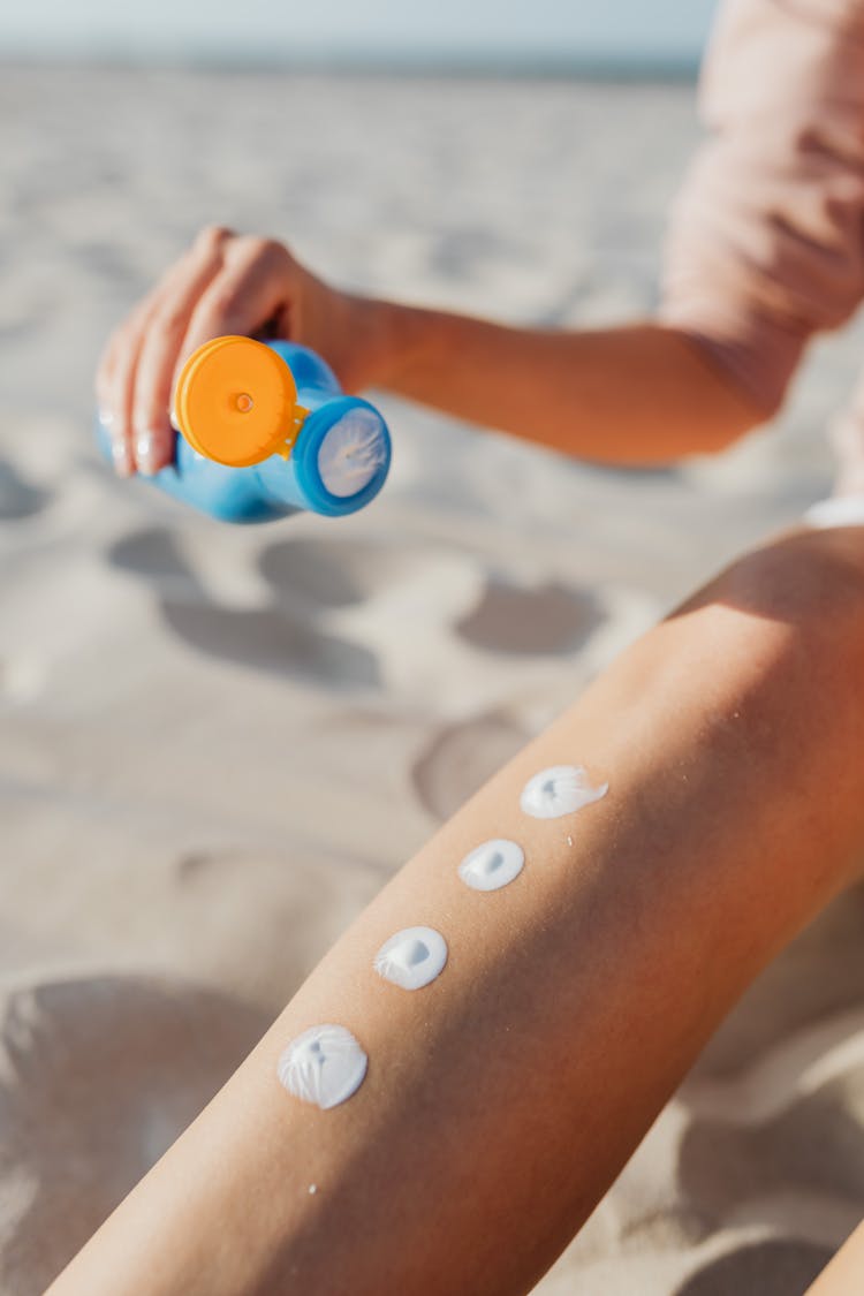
From where the camera is, is pixel x=757, y=1021 the more distant one compared to the orange flip-top cap? -> yes
is the camera less than 1 m away from the blue plastic bottle -> yes
How far is pixel x=449, y=766 from where the picture was taken? Answer in m. Just the number. -> 1.074
Camera-to-pixel x=560, y=358 range? Answer in m. Just the number. -> 1.063
From pixel x=449, y=766, how far is the orange flip-top cap at x=237, y=402? Answer in m. Just the number. -> 0.371
